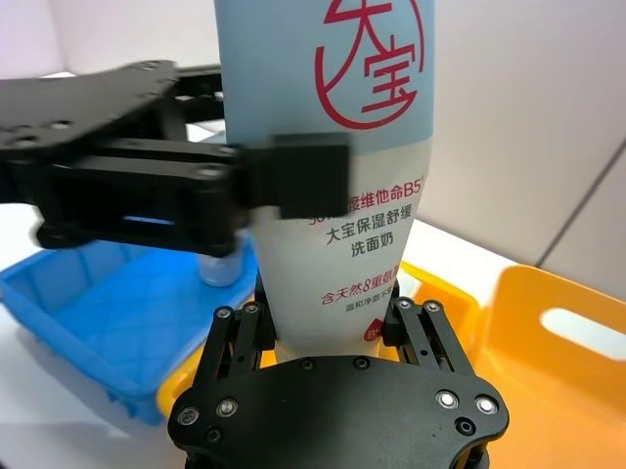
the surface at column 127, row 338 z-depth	35.9cm.
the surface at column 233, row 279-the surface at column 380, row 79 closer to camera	The surface at column 380, row 79.
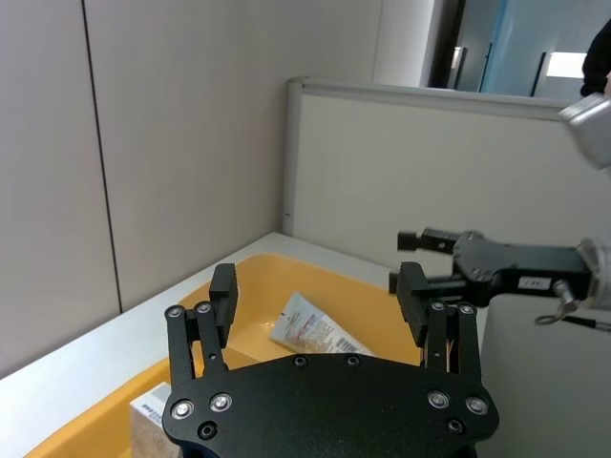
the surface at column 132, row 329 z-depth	55.1cm.
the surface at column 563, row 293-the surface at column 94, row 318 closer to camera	The surface at column 563, row 293.
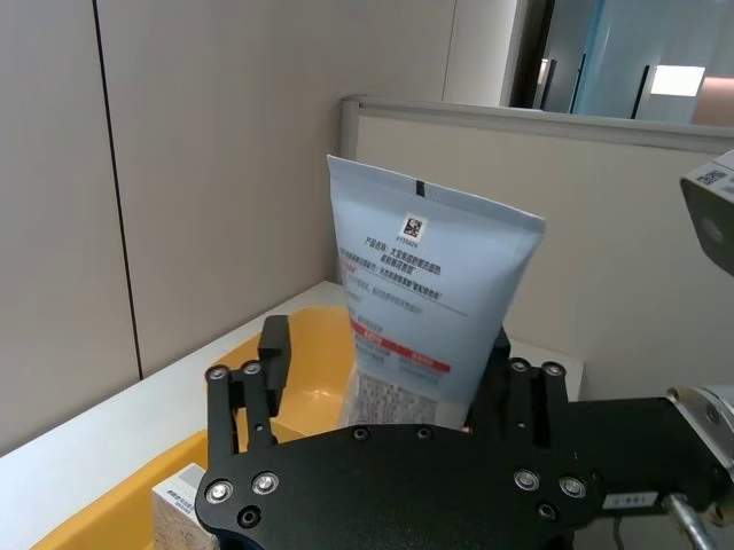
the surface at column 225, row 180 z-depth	61.3cm.
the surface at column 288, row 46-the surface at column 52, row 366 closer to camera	The surface at column 52, row 366.
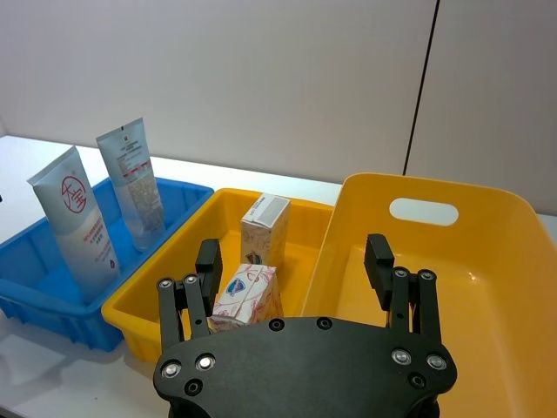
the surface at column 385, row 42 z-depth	46.7cm.
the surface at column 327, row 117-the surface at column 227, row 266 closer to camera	The surface at column 227, row 266.
